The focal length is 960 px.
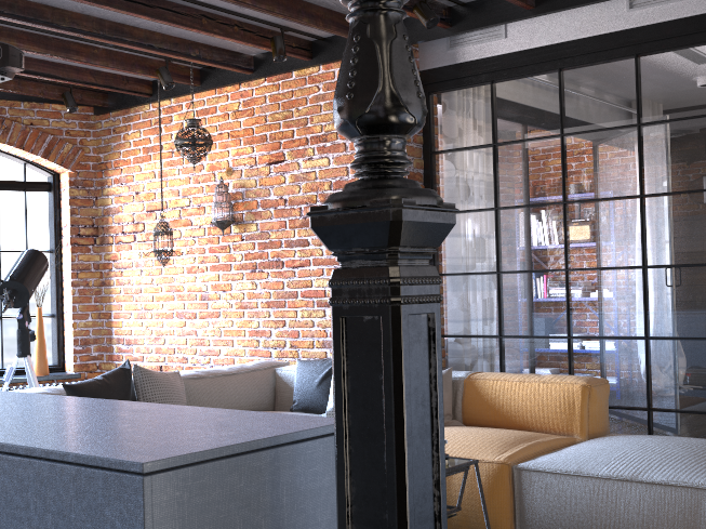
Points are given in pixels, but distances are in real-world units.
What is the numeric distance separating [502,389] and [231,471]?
3.46m

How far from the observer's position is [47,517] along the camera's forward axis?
1.74 m

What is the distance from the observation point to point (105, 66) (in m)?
6.13

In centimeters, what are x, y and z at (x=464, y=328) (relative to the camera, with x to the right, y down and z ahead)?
(67, 38, 583)

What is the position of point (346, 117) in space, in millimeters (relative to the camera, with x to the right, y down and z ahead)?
(-12, -255, 1670)

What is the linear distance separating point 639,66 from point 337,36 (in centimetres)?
187

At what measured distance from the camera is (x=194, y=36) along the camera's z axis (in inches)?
235

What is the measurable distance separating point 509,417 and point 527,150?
5.13ft

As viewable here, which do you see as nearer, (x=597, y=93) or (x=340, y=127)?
(x=340, y=127)

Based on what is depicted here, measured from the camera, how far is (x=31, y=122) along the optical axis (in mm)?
7293

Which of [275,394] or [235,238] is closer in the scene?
[275,394]

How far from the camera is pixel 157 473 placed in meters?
1.61

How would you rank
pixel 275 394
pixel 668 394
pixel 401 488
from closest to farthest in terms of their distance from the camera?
pixel 401 488 < pixel 668 394 < pixel 275 394

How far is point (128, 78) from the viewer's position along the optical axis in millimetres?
6940

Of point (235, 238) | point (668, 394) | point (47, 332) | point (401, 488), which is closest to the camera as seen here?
point (401, 488)

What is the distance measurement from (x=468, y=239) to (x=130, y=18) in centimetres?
238

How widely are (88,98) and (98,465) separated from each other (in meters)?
6.07

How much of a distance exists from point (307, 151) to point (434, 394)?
4.70 meters

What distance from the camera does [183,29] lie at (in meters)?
5.80

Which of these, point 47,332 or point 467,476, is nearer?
point 467,476

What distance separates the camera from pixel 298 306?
249 inches

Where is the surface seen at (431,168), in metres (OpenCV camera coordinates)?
(0.48, -0.59, 5.96)

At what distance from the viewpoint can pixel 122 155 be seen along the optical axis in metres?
7.40
